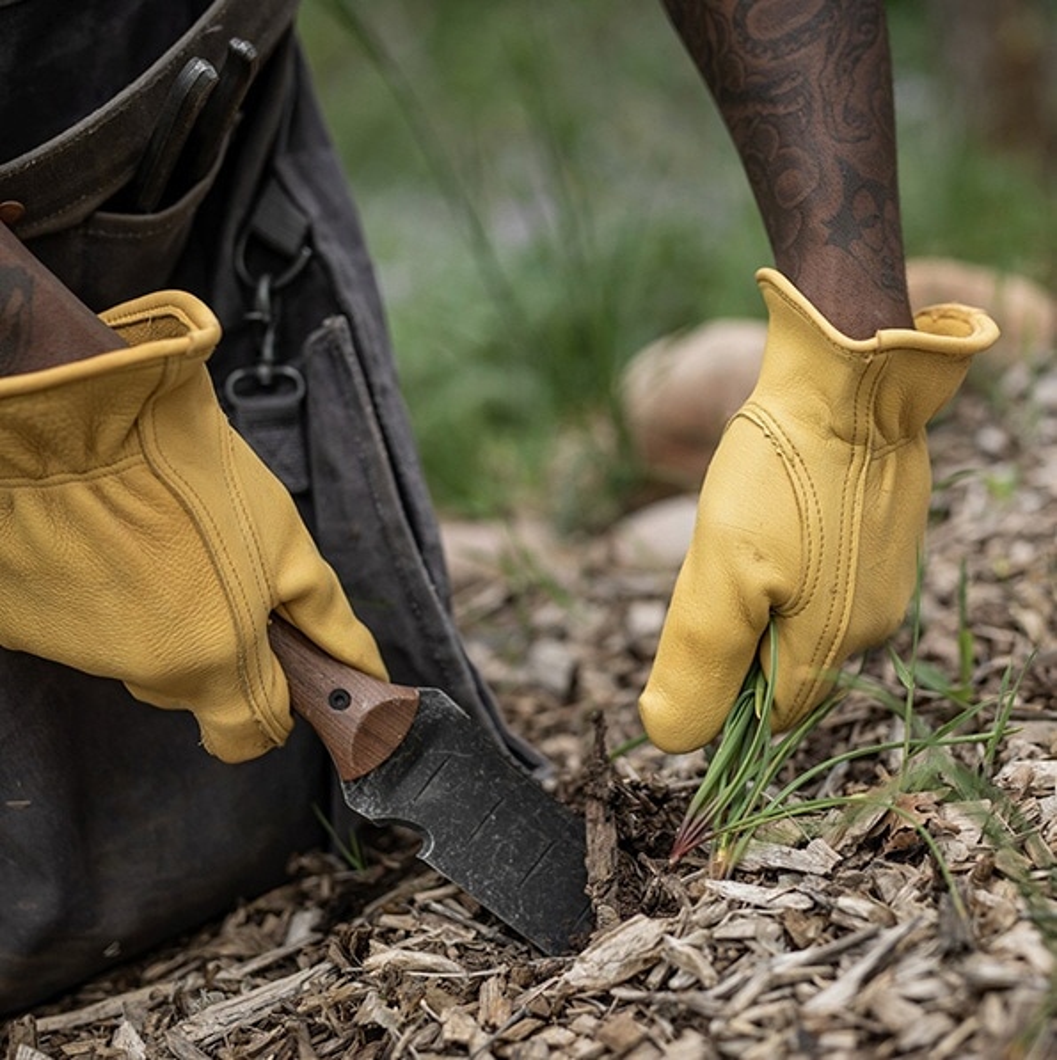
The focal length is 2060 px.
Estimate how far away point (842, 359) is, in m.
0.808
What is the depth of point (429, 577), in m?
0.955
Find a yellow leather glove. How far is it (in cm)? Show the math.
Location: (807, 515)
Edge pixels: (690, 750), (928, 309)
Size in pixels = sqrt((928 - 690)^2 + (750 - 309)^2) = 501 px
Real size ≈ 20.2 cm
Distance = focal length * real size / size in pixels = 2060 * 20.2 / 501 = 83.1 cm
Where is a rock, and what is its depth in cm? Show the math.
Location: (690, 395)
Edge pixels: (647, 469), (736, 320)
Size in pixels = sqrt((736 - 647)^2 + (469 - 320)^2) = 174 px
Real size ≈ 12.2 cm
Distance = focal length * real size / size in pixels = 2060 * 12.2 / 174 = 144.4 cm
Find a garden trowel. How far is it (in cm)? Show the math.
Location: (445, 792)
Edge pixels: (270, 629), (590, 924)
Size in pixels = sqrt((590 - 270)^2 + (924 - 629)^2) = 435 px
Real size ≈ 18.2 cm
Distance = focal length * real size / size in pixels = 2060 * 18.2 / 435 = 86.2 cm
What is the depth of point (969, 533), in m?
1.215
